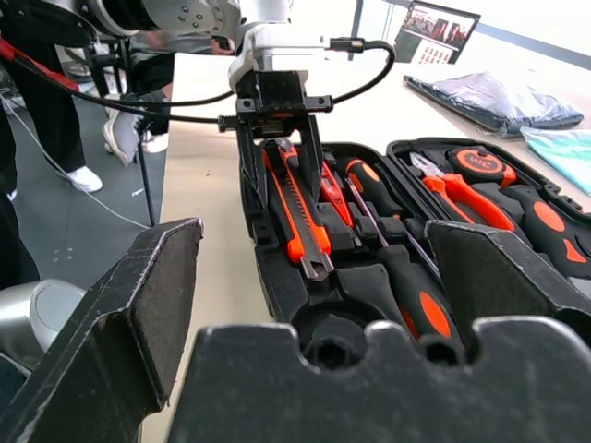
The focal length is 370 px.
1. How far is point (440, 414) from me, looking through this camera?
3.9 centimetres.
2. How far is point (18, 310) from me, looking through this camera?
33.7 centimetres.
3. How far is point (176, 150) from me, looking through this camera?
39.1 centimetres.
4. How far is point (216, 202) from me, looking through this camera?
32.1 centimetres.
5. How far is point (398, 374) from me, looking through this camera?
4.4 centimetres.
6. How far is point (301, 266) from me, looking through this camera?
23.7 centimetres.
